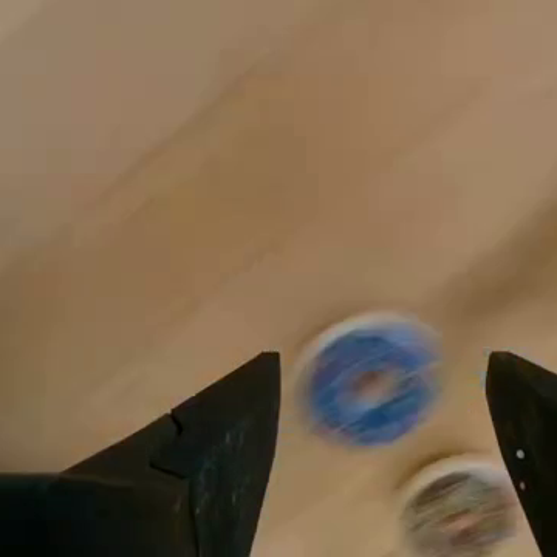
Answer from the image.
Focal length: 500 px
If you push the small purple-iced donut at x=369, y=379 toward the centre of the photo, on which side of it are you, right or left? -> Right.
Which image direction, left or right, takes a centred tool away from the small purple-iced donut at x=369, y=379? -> Left.
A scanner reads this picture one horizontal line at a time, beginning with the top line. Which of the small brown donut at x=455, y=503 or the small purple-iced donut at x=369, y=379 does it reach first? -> The small purple-iced donut.
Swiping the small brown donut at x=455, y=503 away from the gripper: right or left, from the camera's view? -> Right.
